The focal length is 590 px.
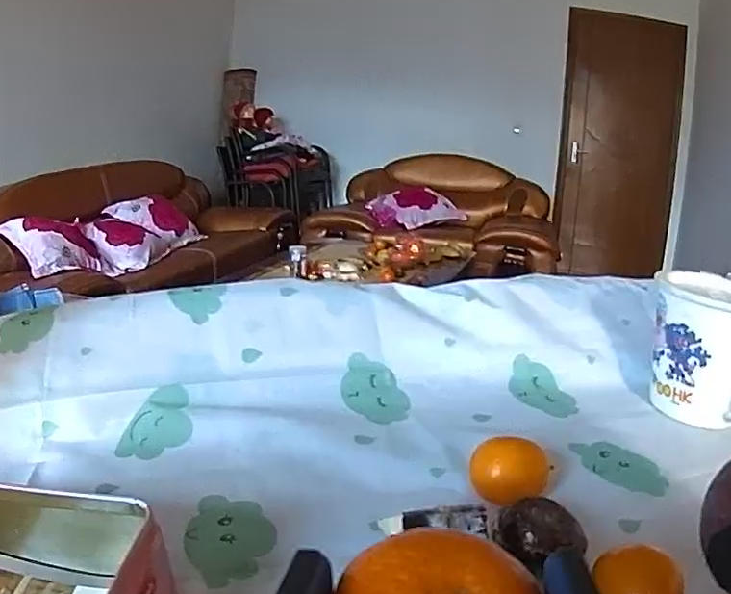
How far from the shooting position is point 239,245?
306.8 centimetres

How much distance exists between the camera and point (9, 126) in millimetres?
2535

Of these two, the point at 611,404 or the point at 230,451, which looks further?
the point at 611,404

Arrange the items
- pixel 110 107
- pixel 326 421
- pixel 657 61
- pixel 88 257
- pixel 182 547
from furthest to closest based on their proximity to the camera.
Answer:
pixel 657 61 > pixel 110 107 > pixel 88 257 > pixel 326 421 > pixel 182 547

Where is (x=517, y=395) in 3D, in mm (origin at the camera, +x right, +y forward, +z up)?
(108, 405, -69)

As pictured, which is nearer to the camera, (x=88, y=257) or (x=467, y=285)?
(x=467, y=285)

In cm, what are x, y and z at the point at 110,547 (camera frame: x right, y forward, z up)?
(-10.7, 20.7, -9.5)

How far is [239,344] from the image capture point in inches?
15.80

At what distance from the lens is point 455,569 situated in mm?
100

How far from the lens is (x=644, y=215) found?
4.017 metres

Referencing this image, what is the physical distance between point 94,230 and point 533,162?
9.839ft

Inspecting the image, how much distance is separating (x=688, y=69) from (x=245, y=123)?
3.250 m

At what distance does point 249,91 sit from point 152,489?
465.9 centimetres

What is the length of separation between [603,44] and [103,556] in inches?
177.42

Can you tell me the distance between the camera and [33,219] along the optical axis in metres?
2.224

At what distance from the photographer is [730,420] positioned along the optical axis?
352 millimetres

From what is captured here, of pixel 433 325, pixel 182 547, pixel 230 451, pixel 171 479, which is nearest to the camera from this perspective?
pixel 182 547

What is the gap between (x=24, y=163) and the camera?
2678mm

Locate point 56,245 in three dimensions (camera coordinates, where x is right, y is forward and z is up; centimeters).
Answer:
(-126.9, 218.7, 26.5)

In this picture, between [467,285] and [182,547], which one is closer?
[182,547]

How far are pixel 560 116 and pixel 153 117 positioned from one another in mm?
2818

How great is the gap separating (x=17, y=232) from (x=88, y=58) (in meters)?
1.407

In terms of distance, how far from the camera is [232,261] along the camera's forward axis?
2966 mm
